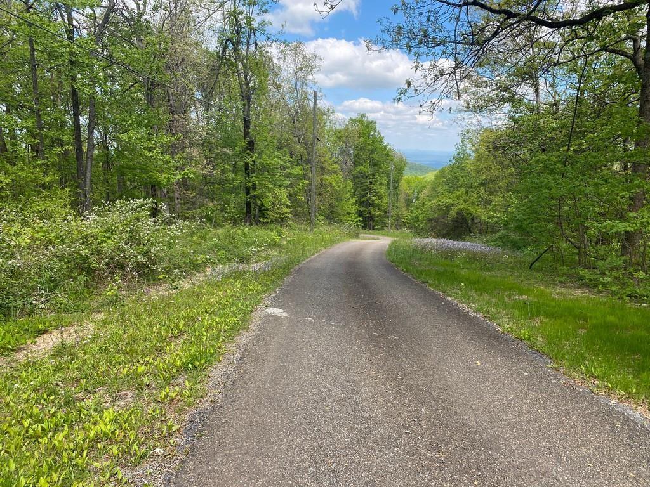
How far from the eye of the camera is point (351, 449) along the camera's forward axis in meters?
2.45

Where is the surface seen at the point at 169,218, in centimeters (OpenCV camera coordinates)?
(-552, -89, 1074)

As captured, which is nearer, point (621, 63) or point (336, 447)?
point (336, 447)

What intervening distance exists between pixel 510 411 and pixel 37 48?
1866 centimetres

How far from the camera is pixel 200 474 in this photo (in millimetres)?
2193

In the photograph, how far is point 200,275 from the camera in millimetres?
8945

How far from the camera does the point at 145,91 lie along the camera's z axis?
15203mm

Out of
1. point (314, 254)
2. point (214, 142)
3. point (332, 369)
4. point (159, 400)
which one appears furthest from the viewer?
point (214, 142)

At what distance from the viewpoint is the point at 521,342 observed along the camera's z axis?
4625mm

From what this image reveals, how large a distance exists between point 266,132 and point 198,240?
11330 millimetres

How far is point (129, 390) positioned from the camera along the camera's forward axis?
3.25 metres

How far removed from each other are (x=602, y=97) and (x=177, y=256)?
13517mm

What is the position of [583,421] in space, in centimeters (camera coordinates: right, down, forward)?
(239, 164, 280)

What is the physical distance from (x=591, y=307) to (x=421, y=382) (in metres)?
4.62

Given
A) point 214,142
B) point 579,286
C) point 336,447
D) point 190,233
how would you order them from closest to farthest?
point 336,447, point 579,286, point 190,233, point 214,142

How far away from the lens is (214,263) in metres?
10.3

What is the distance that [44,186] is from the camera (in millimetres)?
13945

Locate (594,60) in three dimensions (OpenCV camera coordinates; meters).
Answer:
(7.92, -5.38, 8.91)

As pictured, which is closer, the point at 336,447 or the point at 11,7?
the point at 336,447

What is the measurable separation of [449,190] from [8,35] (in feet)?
114

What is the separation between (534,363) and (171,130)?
18.9 metres

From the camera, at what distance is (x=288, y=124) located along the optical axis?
2867cm

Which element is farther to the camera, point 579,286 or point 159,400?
point 579,286
